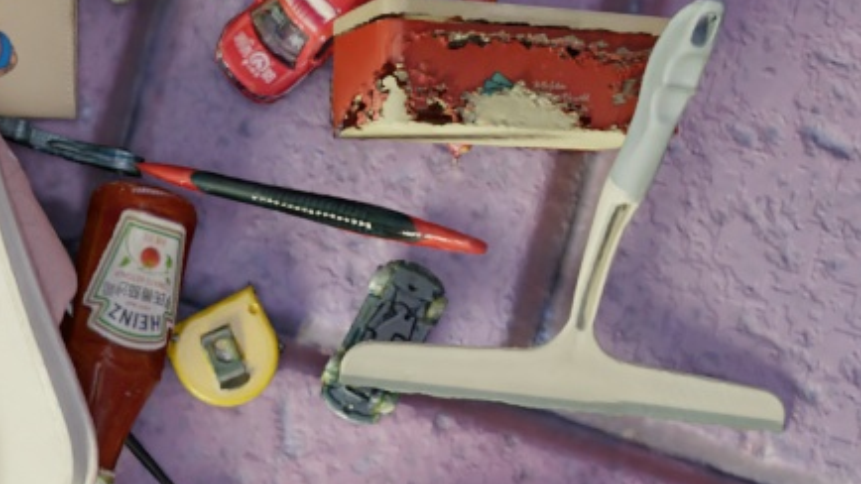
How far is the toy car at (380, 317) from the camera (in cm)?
96.7
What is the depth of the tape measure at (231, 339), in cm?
96.9
